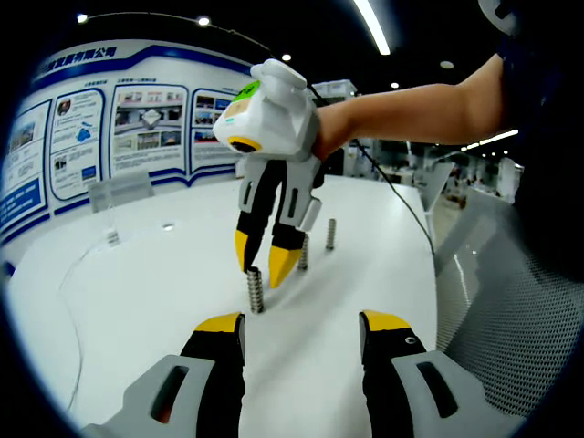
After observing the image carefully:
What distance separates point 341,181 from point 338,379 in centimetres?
139.2

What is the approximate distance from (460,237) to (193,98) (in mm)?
2634

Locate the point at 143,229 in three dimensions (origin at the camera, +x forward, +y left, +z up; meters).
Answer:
(0.407, 0.423, -0.014)

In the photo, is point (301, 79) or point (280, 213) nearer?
point (301, 79)

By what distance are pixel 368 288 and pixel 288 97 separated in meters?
0.250

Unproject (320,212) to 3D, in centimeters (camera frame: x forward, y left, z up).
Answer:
(59.5, -7.0, 3.7)

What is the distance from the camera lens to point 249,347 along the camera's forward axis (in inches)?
6.22

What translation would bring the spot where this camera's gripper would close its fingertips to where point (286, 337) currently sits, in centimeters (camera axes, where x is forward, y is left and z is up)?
(5.9, 1.6, -5.7)

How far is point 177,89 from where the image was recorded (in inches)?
58.83

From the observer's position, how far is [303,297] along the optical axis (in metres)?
0.237

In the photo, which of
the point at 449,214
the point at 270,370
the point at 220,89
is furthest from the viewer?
the point at 449,214

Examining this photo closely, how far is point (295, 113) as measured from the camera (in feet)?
0.434

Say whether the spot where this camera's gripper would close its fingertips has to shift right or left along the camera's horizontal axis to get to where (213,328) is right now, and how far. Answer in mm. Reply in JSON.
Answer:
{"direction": "left", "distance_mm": 47}

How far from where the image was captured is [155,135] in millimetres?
1505

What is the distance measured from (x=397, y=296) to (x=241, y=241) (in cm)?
21.8

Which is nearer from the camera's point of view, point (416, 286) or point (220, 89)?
point (416, 286)

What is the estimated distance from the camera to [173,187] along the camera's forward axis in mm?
1903

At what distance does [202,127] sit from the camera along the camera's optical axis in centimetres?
197.1

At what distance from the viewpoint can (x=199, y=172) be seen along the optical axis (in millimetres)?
2148

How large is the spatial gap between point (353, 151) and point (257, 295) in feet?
7.781

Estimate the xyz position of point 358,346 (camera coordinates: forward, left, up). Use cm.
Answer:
(16.2, -6.1, -12.4)

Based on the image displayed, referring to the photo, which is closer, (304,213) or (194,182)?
(304,213)

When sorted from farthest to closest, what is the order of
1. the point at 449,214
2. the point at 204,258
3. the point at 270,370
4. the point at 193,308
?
1. the point at 449,214
2. the point at 204,258
3. the point at 193,308
4. the point at 270,370

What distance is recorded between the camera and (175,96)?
4.963 feet

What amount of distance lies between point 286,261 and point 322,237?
0.243 meters

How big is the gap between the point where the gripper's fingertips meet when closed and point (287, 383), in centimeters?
7.8

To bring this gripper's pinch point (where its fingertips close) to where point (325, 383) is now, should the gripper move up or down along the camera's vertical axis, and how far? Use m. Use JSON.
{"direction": "down", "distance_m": 0.078}
